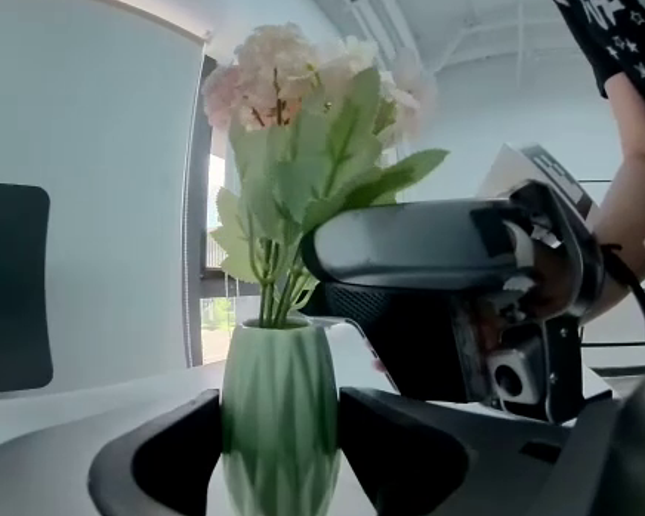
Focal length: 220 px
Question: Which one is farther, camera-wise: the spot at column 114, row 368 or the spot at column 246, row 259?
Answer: In terms of distance to the camera, between the spot at column 114, row 368 and the spot at column 246, row 259 the larger belongs to the spot at column 114, row 368.

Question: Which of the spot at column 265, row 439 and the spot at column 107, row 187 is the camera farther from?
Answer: Of the pair the spot at column 265, row 439 and the spot at column 107, row 187, the one farther out is the spot at column 107, row 187.

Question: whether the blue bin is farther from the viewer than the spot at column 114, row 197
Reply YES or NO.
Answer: I can't answer that: there isn't a blue bin in the photo.

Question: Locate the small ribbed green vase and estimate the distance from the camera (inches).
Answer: column 280, row 438, 2.3 inches

